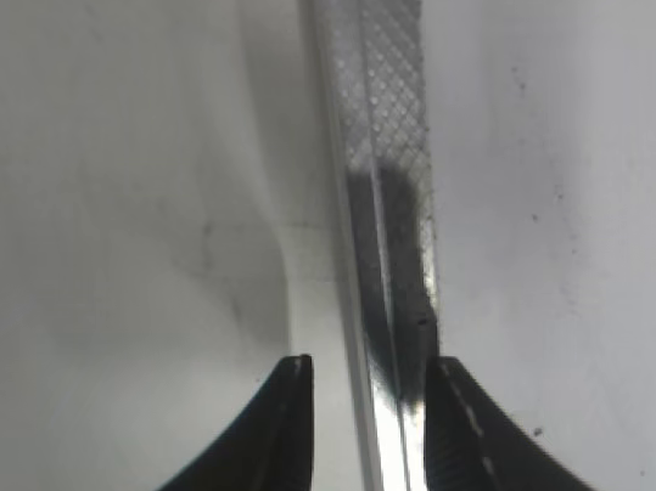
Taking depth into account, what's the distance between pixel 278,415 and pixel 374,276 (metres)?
0.031 m.
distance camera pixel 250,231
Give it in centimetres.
11.4 cm.
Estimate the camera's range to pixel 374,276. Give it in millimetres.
111 mm.
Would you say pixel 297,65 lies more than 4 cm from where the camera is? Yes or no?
Yes.
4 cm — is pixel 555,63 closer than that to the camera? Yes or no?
No.
